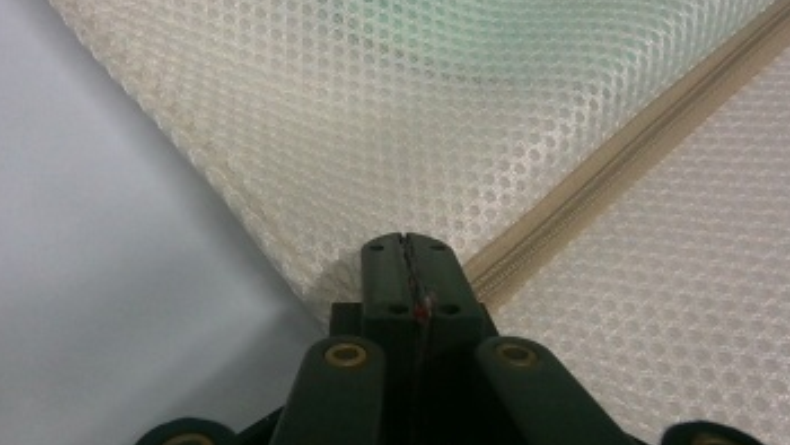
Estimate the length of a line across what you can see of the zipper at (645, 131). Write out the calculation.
True size ≈ 1.3 cm
Endpoints: (634, 119), (664, 153)
Size in pixels = sqrt((664 - 634)^2 + (153 - 119)^2) = 45 px
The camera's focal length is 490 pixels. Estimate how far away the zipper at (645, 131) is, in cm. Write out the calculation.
Distance = focal length * true size / size in pixels = 490 * 1.3 / 45 = 14.2 cm
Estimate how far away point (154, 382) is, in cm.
10.2
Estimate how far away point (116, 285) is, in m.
0.108
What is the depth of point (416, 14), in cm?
14.4
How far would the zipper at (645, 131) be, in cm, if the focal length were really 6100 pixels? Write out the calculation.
Distance = focal length * true size / size in pixels = 6100 * 1.3 / 45 = 176.2 cm
